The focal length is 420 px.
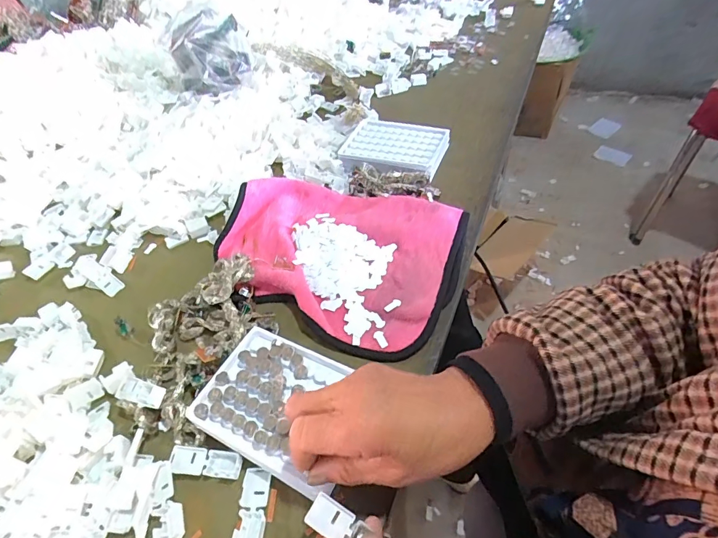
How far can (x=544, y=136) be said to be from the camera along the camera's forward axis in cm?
165.8

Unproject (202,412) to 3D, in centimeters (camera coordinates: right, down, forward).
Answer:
(-12.7, 11.6, 33.8)

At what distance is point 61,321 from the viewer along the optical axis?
438 mm

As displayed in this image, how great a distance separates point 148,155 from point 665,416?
0.650 meters

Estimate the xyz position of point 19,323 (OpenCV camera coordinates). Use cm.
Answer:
(-35.4, 5.7, 43.6)

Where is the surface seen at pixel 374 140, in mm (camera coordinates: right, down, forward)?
(22, -178, 579)

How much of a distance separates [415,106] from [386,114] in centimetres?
5.2

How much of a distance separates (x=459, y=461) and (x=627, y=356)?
0.138 m

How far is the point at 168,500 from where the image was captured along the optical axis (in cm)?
31.1

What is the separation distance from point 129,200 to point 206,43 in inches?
11.12

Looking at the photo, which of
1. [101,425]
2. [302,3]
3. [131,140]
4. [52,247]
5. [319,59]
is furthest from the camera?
[302,3]

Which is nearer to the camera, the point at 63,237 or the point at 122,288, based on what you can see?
the point at 122,288

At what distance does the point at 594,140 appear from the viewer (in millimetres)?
1647

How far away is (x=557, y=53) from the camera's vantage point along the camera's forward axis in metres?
1.448

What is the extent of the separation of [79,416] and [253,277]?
195 mm

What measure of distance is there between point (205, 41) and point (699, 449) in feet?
2.413

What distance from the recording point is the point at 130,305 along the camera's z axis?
45.5cm

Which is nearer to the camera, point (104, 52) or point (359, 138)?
point (359, 138)

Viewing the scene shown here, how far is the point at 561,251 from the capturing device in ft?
4.337

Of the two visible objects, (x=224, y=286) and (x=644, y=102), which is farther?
(x=644, y=102)

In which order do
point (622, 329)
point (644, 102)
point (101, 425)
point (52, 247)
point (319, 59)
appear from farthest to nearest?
point (644, 102) > point (319, 59) > point (52, 247) > point (101, 425) > point (622, 329)

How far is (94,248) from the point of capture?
521 mm

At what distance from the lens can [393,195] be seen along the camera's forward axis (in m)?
0.514
